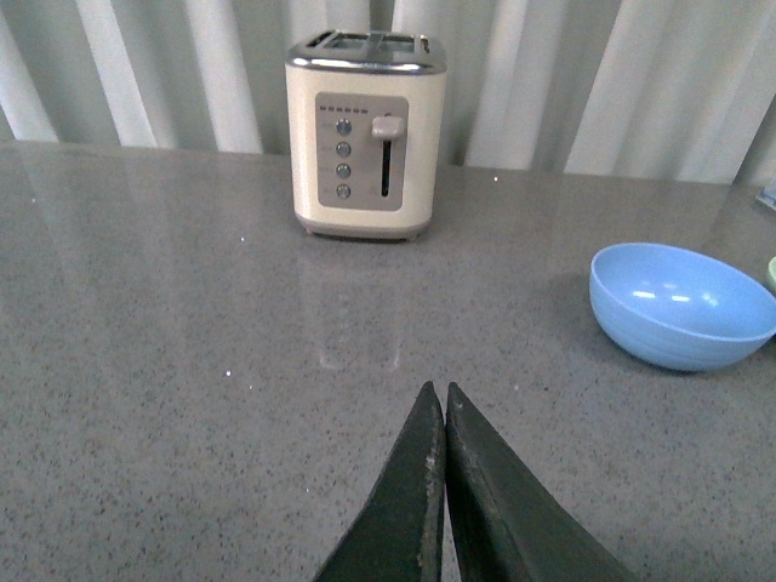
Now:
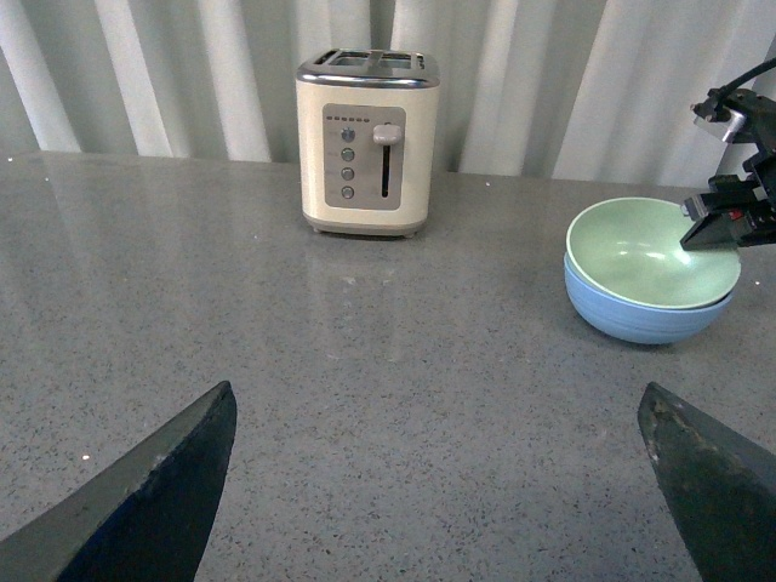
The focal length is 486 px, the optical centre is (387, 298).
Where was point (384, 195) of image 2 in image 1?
[384, 195]
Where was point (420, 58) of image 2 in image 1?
[424, 41]
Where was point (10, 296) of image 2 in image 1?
out of view
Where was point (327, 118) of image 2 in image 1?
[321, 108]
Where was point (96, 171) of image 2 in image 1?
[73, 163]
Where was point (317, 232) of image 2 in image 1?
[310, 234]
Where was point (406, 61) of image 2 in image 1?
[409, 44]
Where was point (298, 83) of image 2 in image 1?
[289, 68]
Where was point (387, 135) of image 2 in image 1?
[388, 128]
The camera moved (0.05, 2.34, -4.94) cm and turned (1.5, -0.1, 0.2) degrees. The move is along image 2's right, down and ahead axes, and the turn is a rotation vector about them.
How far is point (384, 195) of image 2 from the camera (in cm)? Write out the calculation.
Match in image 1: (384, 195)
Lens distortion: small
Corrected for the turn = (384, 195) rotated by (-1.5, 0.1, -0.2) degrees = (385, 208)
Parallax in y = 208 - 195 = 13 px
Pixels from centre = 208 - 298 = -90 px
Depth = (focal length * move down - pixels from centre * move ahead) / parallax = (486 * 2.34 - (-90) * (-4.94)) / 13 = (1137.24 - 444.6) / 13 = 692.64 / 13 = 53.3 cm
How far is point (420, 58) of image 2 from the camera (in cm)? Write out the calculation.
Match in image 1: (424, 41)
Lens distortion: small
Corrected for the turn = (424, 41) rotated by (-1.5, 0.1, -0.2) degrees = (423, 57)
Parallax in x = 423 - 420 = 3 px, too small to triangulate
Estimated depth ~ 62.3 cm
